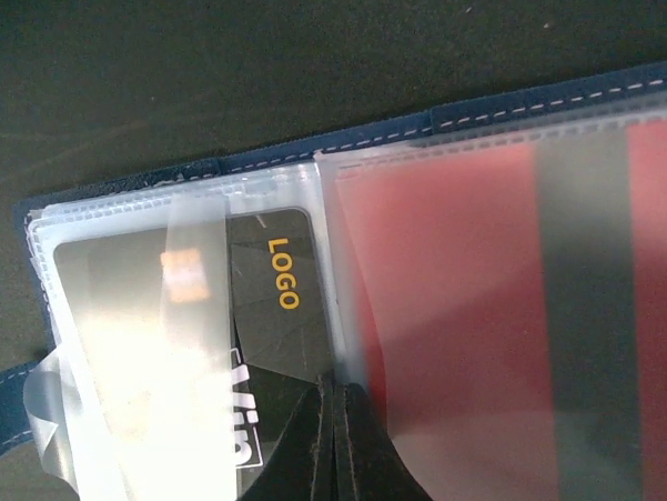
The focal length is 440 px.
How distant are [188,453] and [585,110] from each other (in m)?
0.10

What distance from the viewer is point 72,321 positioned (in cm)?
9.4

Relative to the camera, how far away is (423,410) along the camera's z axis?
3.43 inches

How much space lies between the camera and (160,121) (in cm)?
9.4

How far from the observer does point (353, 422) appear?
2.80 inches

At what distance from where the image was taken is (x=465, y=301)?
80 millimetres

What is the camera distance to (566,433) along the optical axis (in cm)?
8.2

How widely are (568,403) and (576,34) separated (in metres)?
0.07

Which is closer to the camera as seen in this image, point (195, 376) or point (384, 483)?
point (384, 483)

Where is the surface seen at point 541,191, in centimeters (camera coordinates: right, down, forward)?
(3.4, -1.0, 7.3)

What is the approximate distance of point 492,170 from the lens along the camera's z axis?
74 millimetres

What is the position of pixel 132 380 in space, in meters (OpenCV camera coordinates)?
(-0.045, 0.029, 0.095)

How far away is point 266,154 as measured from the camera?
0.09 meters

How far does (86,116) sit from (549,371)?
4.39 inches

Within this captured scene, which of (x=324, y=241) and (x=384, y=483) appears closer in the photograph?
(x=384, y=483)

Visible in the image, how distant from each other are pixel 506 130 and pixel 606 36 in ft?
0.08

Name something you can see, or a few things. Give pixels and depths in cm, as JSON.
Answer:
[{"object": "black credit card marked LOGO", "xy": [275, 311], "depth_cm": 8.8}, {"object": "red credit card", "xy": [470, 323], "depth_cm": 8.1}]

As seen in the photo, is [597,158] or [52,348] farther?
[52,348]
